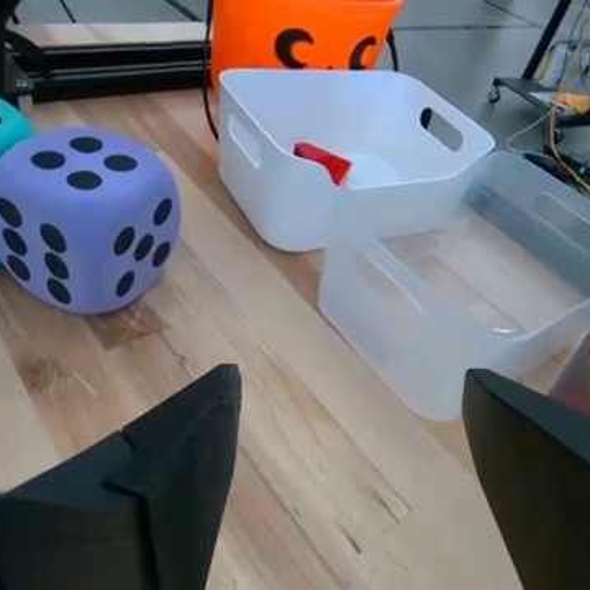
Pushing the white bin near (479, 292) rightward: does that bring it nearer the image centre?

no

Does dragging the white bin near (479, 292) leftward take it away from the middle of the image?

no

